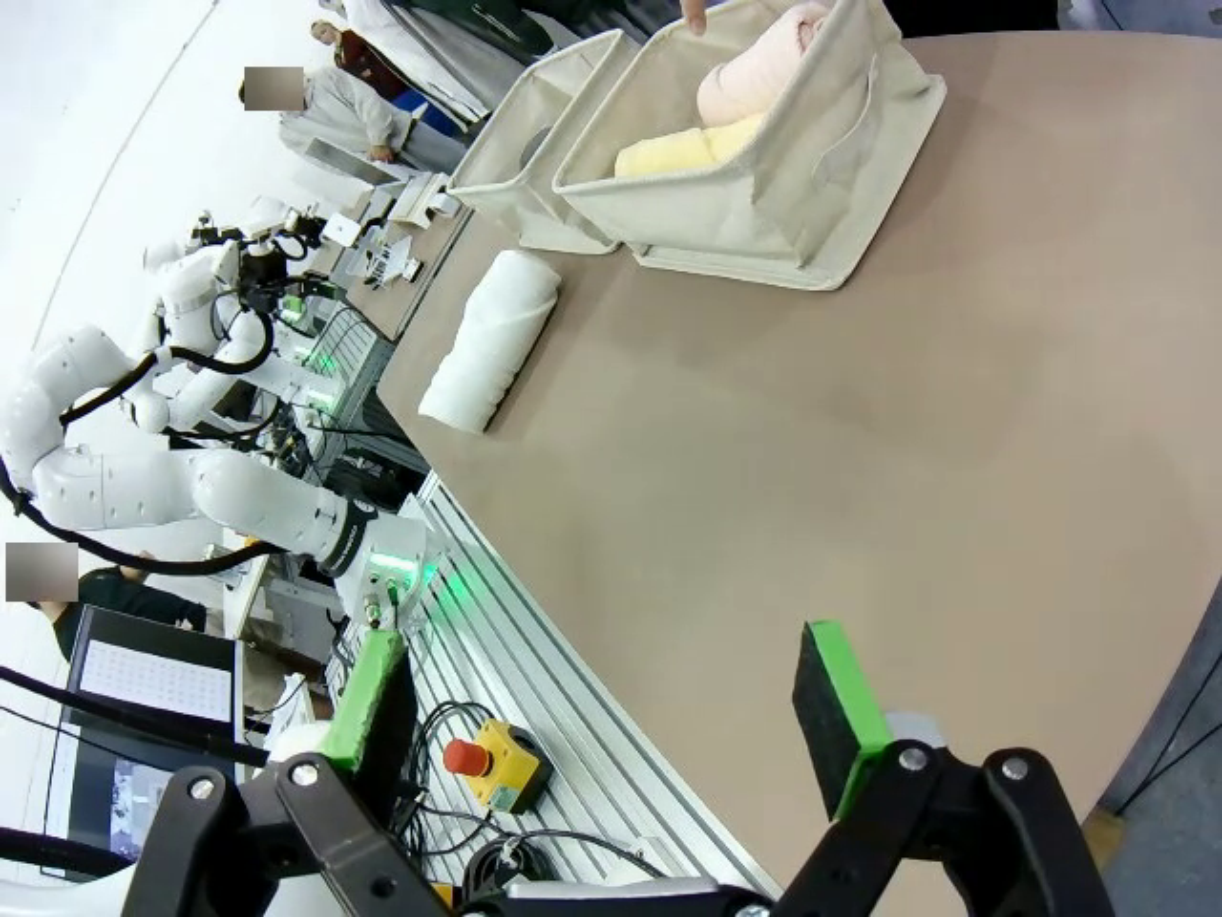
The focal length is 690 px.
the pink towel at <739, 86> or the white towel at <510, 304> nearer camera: The pink towel
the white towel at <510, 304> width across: 8 cm
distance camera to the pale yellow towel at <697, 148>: 54 cm
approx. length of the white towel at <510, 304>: 21 cm
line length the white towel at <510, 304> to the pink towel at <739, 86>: 34 cm
